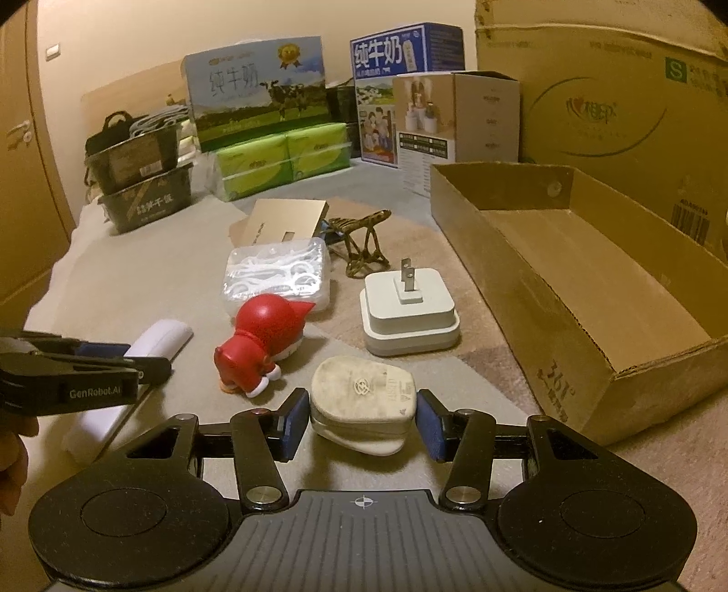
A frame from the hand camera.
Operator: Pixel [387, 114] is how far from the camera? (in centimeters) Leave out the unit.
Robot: 55.5
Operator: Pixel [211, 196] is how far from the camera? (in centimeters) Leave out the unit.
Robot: 60.2
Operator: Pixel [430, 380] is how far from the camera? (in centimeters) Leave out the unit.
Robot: 20.1
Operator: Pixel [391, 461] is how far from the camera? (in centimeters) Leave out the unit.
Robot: 16.0
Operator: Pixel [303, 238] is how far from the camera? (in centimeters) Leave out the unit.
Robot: 29.9
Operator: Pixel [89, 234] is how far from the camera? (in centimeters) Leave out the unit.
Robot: 57.5
